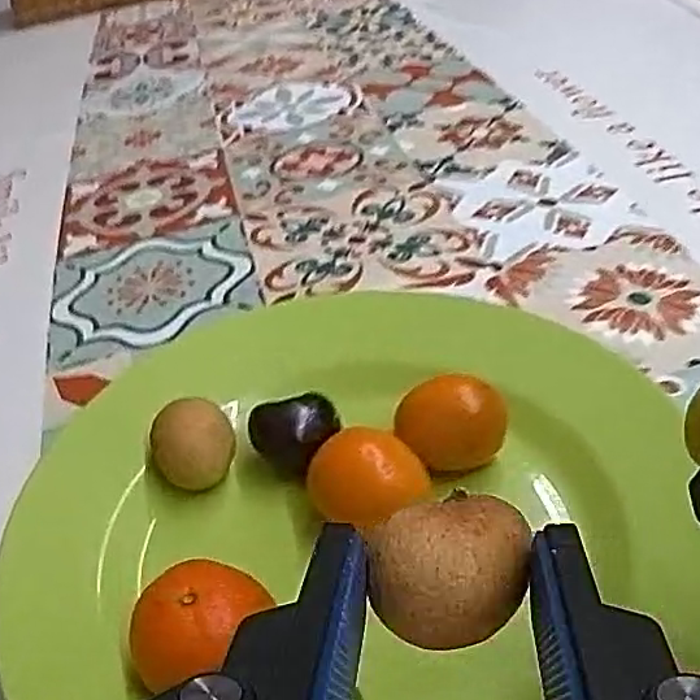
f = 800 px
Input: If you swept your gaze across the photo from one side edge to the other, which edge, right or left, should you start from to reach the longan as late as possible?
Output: right
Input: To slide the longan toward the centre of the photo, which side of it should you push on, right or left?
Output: left
